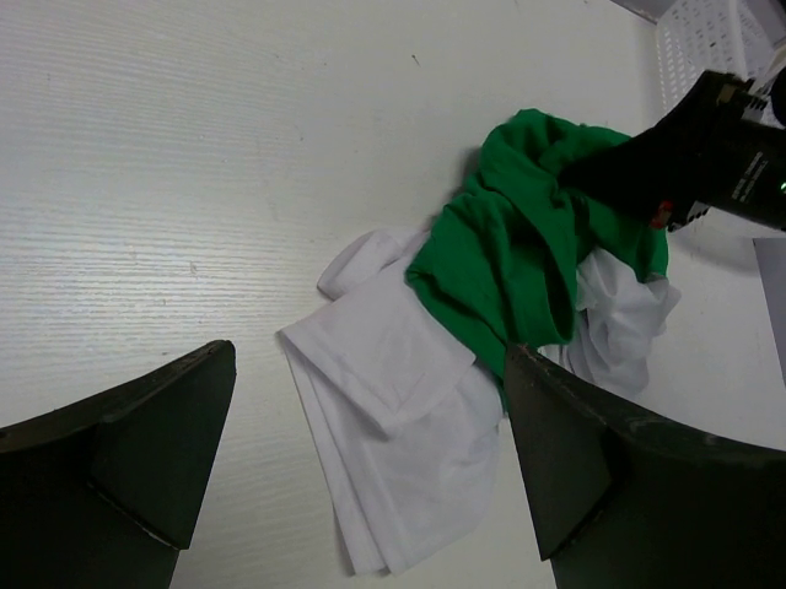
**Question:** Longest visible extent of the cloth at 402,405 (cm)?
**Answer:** 21.4 centimeters

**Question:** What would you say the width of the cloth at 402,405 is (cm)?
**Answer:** 12.1 centimeters

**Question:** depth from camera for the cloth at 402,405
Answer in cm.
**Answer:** 30.4 centimeters

